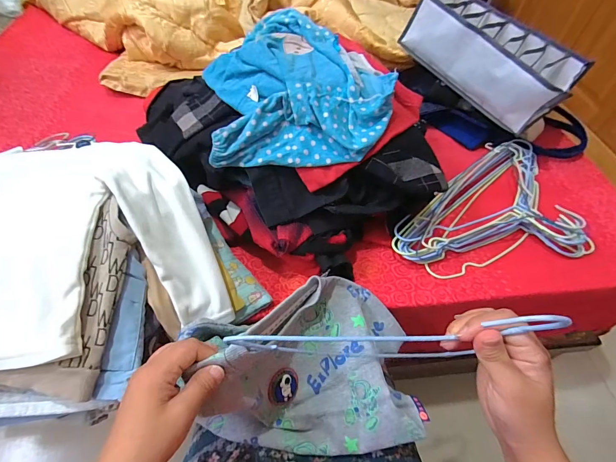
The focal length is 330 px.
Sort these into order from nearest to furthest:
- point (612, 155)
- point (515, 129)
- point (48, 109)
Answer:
point (515, 129)
point (48, 109)
point (612, 155)

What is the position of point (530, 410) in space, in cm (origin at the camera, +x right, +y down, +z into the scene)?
(17.8, 14.5, 27.0)

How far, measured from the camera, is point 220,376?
0.303m

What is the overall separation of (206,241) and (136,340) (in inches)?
5.56

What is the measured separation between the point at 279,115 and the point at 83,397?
42.5 centimetres

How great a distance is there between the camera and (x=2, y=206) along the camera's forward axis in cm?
41.2

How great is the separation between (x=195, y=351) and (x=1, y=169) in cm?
42.5

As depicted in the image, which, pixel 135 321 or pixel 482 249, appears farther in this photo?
pixel 482 249

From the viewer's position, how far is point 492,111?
2.358 feet

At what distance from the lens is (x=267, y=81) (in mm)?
512

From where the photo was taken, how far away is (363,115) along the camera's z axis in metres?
0.503

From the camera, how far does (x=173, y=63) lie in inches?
34.35

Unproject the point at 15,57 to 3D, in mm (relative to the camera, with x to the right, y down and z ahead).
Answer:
(-835, -492, 920)

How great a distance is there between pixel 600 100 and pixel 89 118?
6.664 feet

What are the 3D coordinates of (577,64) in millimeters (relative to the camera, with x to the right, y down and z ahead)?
(552, -342, 705)

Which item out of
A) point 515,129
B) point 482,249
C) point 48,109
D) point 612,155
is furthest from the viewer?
point 612,155

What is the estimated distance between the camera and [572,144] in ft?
2.637

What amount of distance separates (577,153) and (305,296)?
743mm

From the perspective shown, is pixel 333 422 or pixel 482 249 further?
pixel 482 249

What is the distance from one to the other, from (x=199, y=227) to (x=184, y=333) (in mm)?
134

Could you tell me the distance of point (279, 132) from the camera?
0.503m

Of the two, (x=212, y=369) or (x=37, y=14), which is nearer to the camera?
(x=212, y=369)

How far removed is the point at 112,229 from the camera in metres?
0.374
